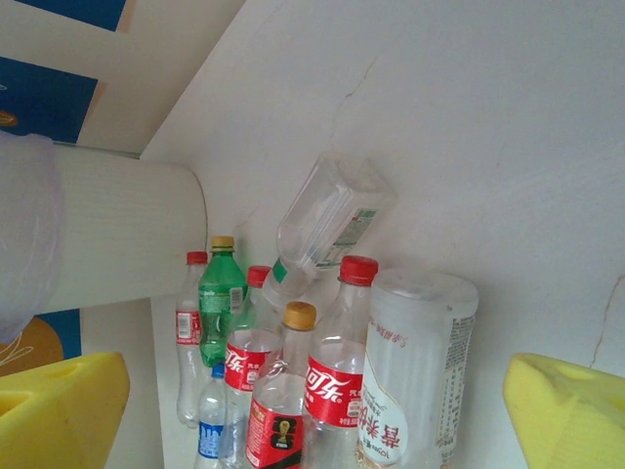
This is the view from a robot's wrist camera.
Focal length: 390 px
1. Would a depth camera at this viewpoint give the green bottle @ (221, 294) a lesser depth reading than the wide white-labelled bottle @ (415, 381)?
No
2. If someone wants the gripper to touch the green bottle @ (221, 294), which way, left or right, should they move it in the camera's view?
Left
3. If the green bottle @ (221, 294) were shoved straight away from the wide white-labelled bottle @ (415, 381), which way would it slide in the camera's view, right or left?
Left
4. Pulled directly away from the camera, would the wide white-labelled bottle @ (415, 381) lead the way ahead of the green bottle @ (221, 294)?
No
